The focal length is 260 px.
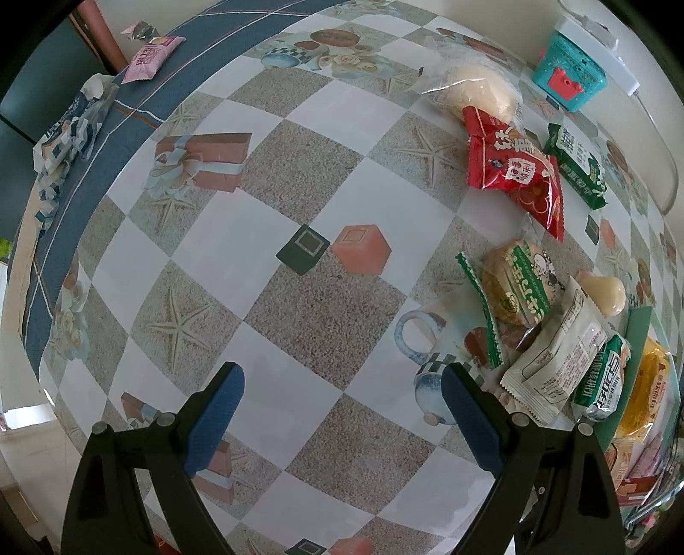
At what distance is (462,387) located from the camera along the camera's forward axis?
0.289 feet

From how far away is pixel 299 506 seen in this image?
12.0 cm

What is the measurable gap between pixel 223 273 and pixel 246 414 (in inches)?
3.18

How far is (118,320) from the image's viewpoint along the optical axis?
0.134 metres

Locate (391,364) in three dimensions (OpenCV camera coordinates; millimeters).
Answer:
(27, 37, 133)

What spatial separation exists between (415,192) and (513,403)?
0.478ft

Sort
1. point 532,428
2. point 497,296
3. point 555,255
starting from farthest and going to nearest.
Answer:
point 555,255 > point 497,296 > point 532,428

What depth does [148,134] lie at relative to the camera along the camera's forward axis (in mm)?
154

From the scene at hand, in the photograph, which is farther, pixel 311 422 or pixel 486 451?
pixel 311 422

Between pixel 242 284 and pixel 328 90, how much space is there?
0.157 m

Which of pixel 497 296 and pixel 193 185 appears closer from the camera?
pixel 497 296

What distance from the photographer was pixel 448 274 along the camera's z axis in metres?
0.139

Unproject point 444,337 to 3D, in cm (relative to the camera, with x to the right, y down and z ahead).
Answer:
(5.7, 2.4, 13.5)

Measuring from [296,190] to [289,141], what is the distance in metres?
0.040

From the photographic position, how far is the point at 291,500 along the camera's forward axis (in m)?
0.121

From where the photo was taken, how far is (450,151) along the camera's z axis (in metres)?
0.150

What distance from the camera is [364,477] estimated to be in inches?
4.89

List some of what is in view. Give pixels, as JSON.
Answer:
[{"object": "pink packet", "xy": [152, 58]}]
